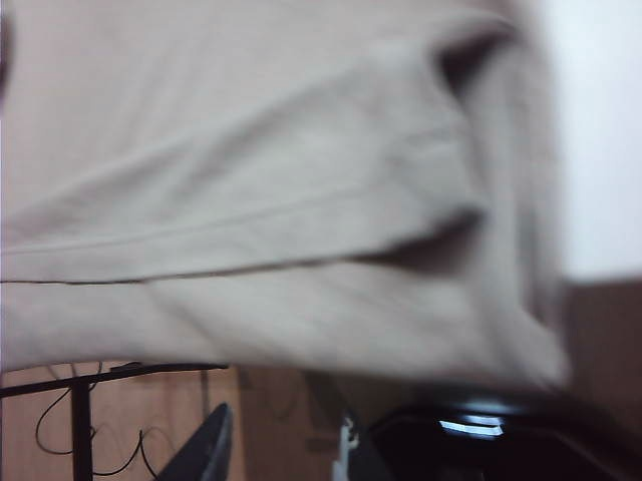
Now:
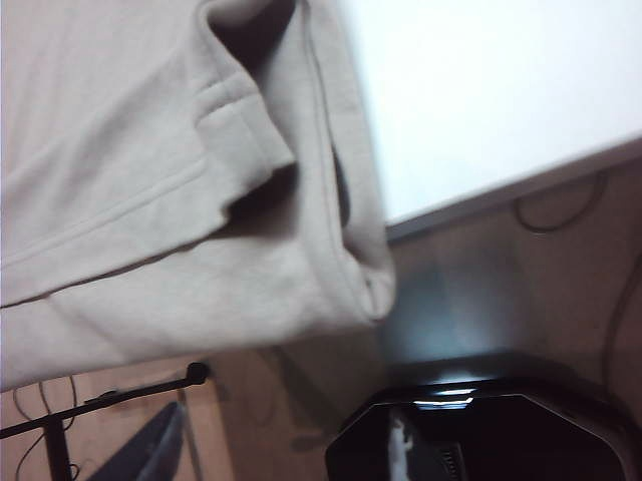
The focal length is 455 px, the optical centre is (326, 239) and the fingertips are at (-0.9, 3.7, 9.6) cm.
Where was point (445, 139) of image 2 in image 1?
out of view
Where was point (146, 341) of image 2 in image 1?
[249, 346]
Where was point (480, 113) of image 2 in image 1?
out of view
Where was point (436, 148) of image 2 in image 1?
out of view
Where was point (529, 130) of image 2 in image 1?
out of view
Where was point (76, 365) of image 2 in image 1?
[163, 354]
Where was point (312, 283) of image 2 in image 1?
[473, 331]
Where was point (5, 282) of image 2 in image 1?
[99, 259]
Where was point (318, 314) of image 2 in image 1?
[474, 363]
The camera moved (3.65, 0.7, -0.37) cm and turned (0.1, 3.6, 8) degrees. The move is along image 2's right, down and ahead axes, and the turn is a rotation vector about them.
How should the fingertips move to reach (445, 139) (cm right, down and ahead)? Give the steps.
In image 1: out of view, so can't triangulate
Depth ≈ 11.2 cm
Right of the camera = (x - centre x) · depth / focal length = (445 - 326) · 11.2 / 455 = 2.9 cm
Down from the camera = (y - centre y) · depth / focal length = (139 - 239) · 11.2 / 455 = -2.5 cm
From the fingertips = (right, down, depth) - fingertips = (2.9, -2.5, 11.2) - (-0.9, 3.7, 9.6) = (3.8, -6.2, 1.6) cm
Between the fingers? no
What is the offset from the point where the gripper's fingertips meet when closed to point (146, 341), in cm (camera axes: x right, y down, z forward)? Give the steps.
In image 1: (249, 346)
Lens distortion: small
With the camera's turn undone = (249, 346) rotated by (-0.1, -3.6, -8) degrees = (235, 360)
Disparity in x = 235 - 146 = 89 px
Pixels from centre = 235 - 326 = -91 px
Depth = (focal length · move right - pixels from centre · move ahead) / disparity = (455 · 3.65 - (-91) · (-0.37)) / 89 = (1660.75 - 33.67) / 89 = 1627.08 / 89 = 18.3 cm
Right of the camera = (x - centre x) · depth / focal length = (146 - 326) · 18.3 / 455 = -7.2 cm
Down from the camera = (y - centre y) · depth / focal length = (341 - 239) · 18.3 / 455 = 4.1 cm
From the fingertips = (right, down, depth) - fingertips = (-7.2, 4.1, 18.3) - (-0.9, 3.7, 9.6) = (-6.3, 0.4, 8.7) cm
Between the fingers? no
